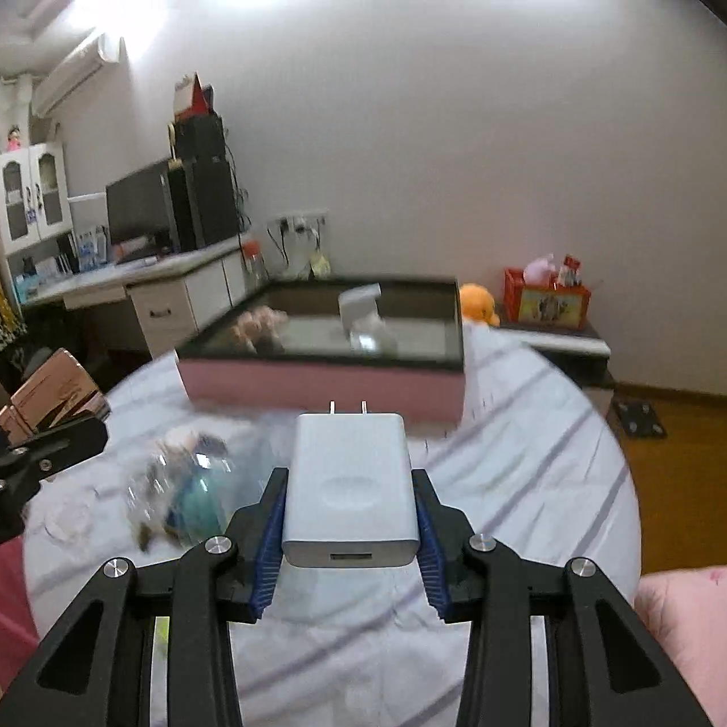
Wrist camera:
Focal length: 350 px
Input: If this photo were turned upside down, which would then appear higher in it: the cup or the monitor?
Options: the monitor | the cup
Output: the cup
Input: If you crop this photo a little at a time from the top edge, which of the monitor or the cup gets cut off first?
Options: the monitor | the cup
Output: the monitor
Input: Counting pixel columns from the left edge, does the monitor sit in a higher-numbered column than the white charger plug?
Options: no | yes
Output: no
Input: Which way should a wrist camera swing, right or left, to re-center its view from the monitor to the white charger plug?
Options: right | left
Output: right
Input: One statement says the red crate seen at (545,300) is right of the image centre; another says it is left. Which should be accepted, the first or the second?
Options: the second | the first
Output: the first
